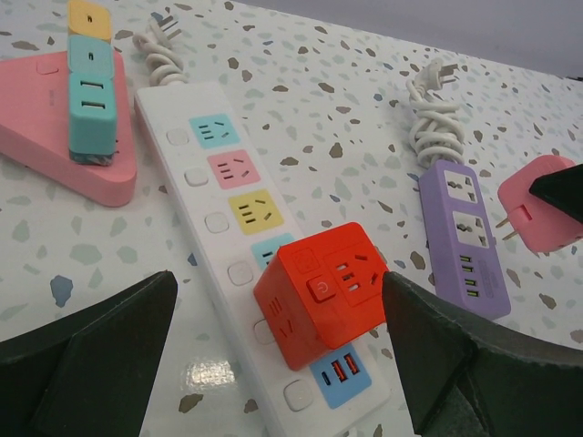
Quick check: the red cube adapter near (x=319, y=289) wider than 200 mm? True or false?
false

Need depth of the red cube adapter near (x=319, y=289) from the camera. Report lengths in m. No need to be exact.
Close to 0.18 m.

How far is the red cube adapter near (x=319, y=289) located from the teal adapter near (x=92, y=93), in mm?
About 184 mm.

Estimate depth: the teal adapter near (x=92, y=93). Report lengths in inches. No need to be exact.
Approximately 9 in.

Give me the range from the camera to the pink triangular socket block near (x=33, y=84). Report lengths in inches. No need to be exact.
It's roughly 10 in from the lens.

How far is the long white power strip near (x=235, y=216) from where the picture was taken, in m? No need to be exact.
Approximately 0.26 m.

